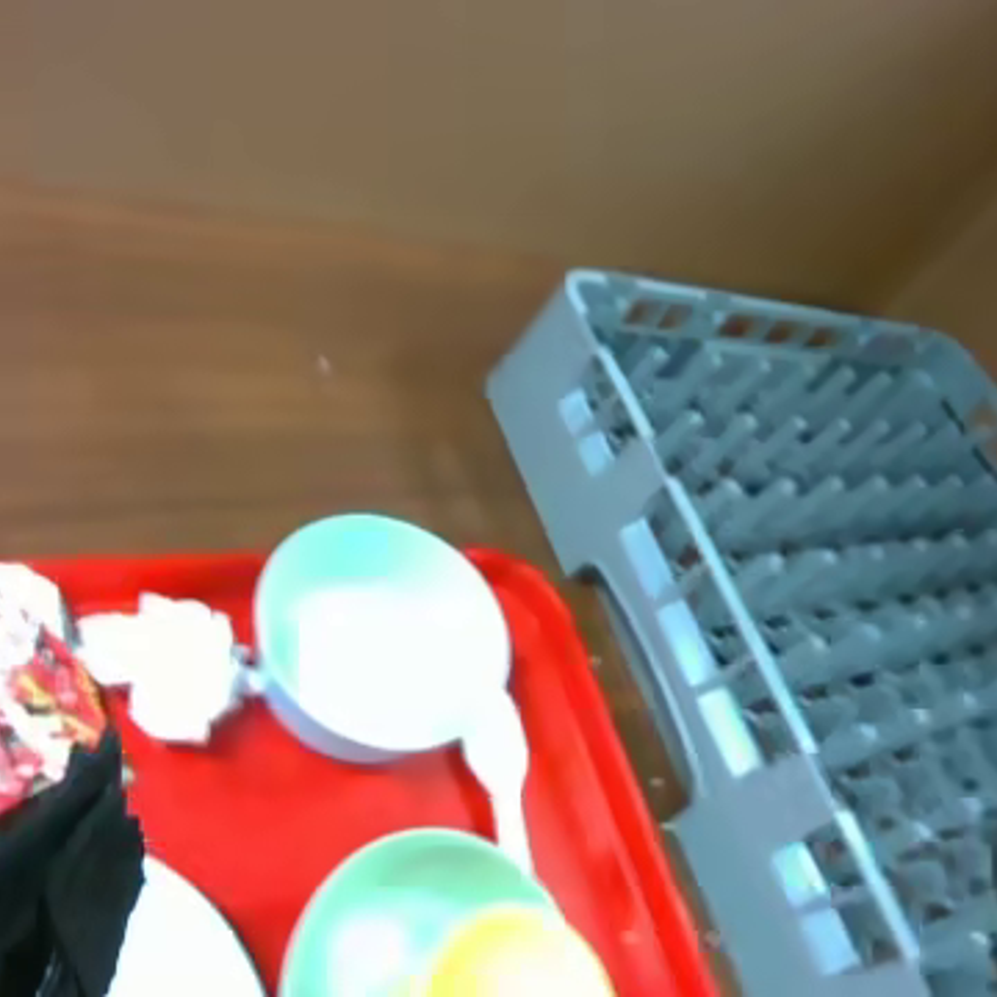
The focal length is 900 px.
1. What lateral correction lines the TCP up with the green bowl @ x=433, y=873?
left by 5.5 centimetres
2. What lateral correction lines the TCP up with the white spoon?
left by 3.6 centimetres
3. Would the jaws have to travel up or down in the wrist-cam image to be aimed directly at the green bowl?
down
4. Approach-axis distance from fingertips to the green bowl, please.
approx. 19.3 centimetres
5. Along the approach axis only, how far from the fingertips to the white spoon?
approx. 27.3 centimetres
